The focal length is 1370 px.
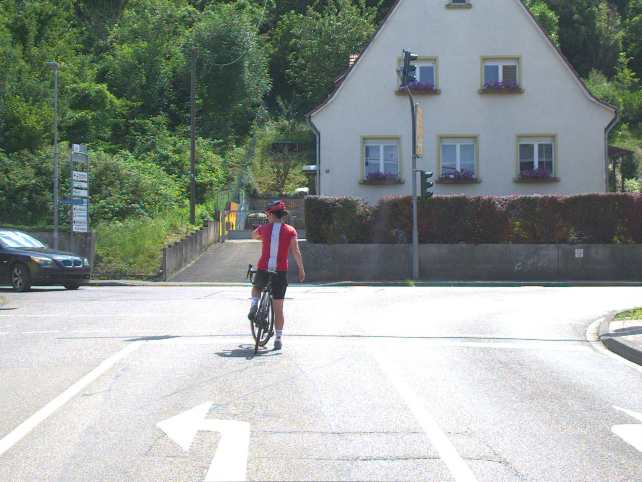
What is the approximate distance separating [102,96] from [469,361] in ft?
142

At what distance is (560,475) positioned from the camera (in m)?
8.18

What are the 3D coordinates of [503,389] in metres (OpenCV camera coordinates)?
(1.61, 1.30, 12.17)

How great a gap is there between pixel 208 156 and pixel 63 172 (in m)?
15.3

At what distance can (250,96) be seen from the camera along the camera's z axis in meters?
65.6

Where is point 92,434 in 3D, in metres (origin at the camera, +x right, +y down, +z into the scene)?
(-1.57, 1.32, 9.44)

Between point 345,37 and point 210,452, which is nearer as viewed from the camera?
point 210,452

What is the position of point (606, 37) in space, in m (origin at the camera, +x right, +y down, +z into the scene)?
(15.43, -10.90, 74.37)

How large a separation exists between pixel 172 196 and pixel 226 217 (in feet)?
7.22

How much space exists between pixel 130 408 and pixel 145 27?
62.9 meters

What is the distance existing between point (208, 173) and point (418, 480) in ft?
161

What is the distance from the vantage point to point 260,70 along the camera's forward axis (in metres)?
65.3

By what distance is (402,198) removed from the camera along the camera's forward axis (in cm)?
4045

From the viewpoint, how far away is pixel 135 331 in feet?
59.0

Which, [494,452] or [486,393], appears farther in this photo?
[486,393]

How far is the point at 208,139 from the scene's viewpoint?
201 ft

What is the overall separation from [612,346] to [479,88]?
2967cm

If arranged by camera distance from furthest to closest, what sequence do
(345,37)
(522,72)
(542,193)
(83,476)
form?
(345,37) → (522,72) → (542,193) → (83,476)

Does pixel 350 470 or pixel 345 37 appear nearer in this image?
pixel 350 470

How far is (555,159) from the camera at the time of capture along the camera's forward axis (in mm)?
50580

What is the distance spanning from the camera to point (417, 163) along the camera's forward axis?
46.0m

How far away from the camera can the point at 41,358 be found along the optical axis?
1450 centimetres

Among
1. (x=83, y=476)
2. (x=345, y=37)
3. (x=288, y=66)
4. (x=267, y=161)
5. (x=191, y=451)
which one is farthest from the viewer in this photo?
(x=288, y=66)
